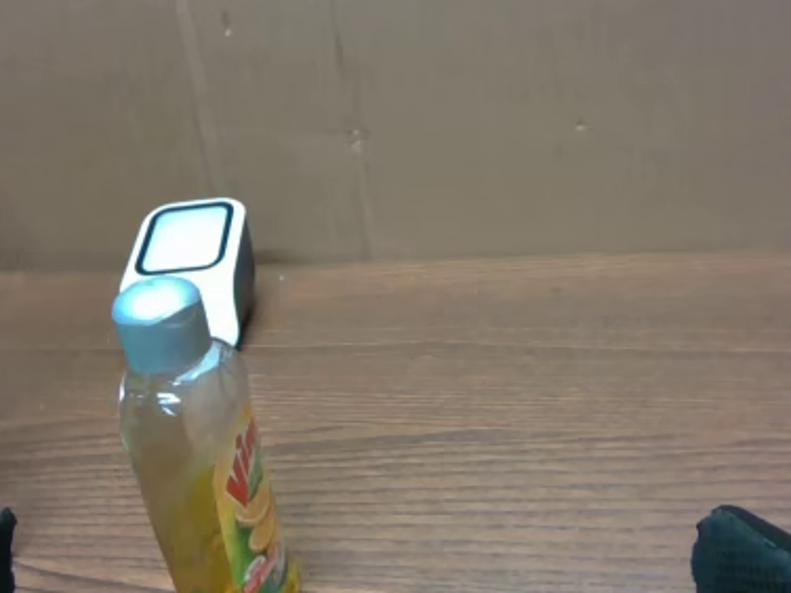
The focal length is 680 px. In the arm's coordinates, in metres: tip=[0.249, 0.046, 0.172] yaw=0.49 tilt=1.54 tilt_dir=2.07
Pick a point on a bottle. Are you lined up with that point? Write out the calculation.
Bottle: at (188, 419)
Going straight down, the gripper lands: below the image
Gap right in the image: about -0.075 m
Gap up in the image: about 0.125 m
Image right, in the arm's axes = (cos(yaw), sin(yaw)) = (cos(0.49), sin(0.49)) = (0.882, 0.471)
Image up, in the arm's axes = (-sin(yaw), cos(yaw)) = (-0.471, 0.882)
Move = gap right * image right + gap up * image up = -0.075 * (0.882, 0.471) + 0.125 * (-0.471, 0.882) = (-0.125, 0.075) m
Goal = tip + move = (0.249, 0.046) + (-0.125, 0.075) = (0.124, 0.121) m
Length of the move = sqrt((-0.125)^2 + 0.075^2) = 0.146 m
Lined up (within 0.02 m)? 0.146 >= 0.02, so no
